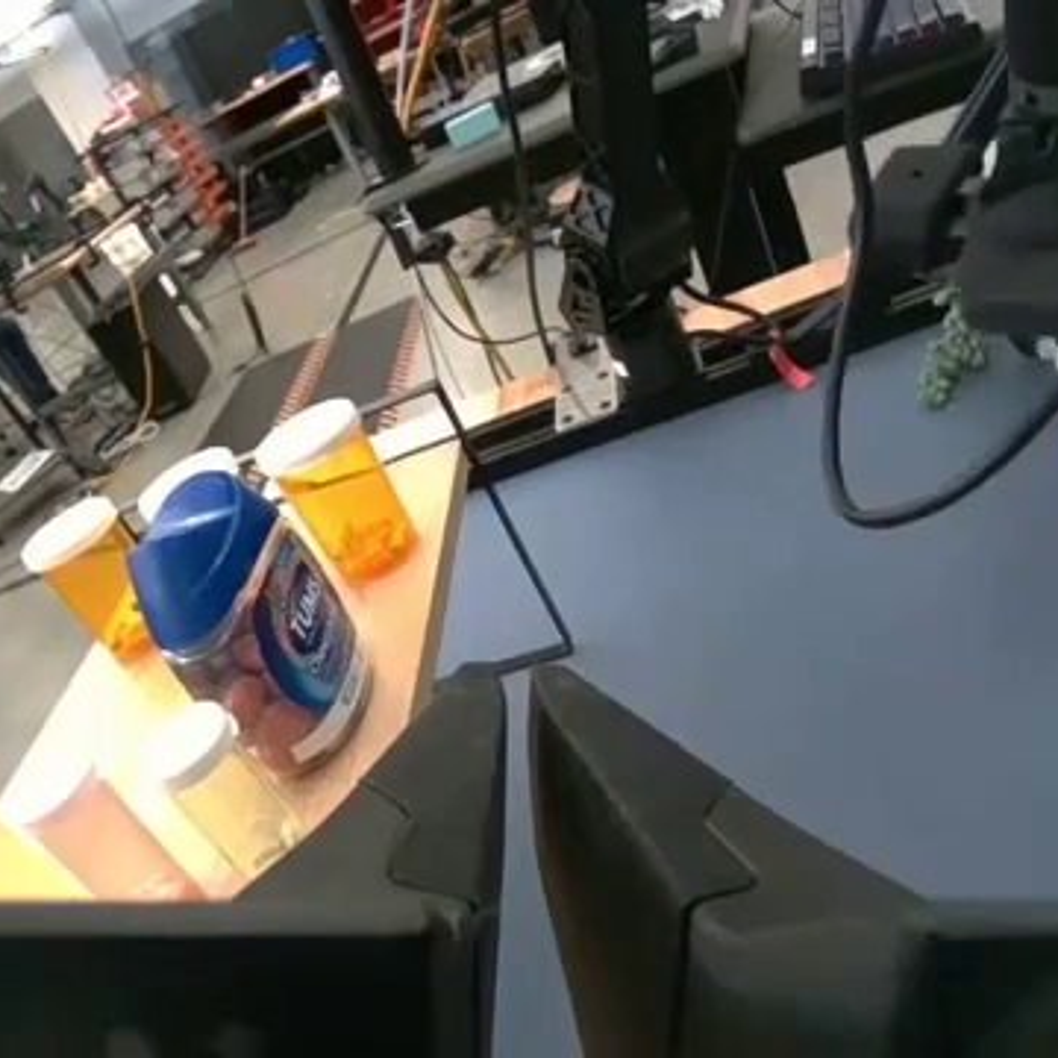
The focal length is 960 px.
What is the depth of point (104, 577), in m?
0.43
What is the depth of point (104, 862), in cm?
26.6
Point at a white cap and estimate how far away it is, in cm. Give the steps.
Pixel: (312, 430)
Edges: (257, 466), (357, 409)
Apparent size = sqrt((357 - 257)^2 + (466 - 409)^2) = 115 px
True size ≈ 4.6 cm
Distance from the camera = focal length * true size / apparent size = 960 * 4.6 / 115 = 38.4 cm
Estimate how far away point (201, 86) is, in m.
4.43
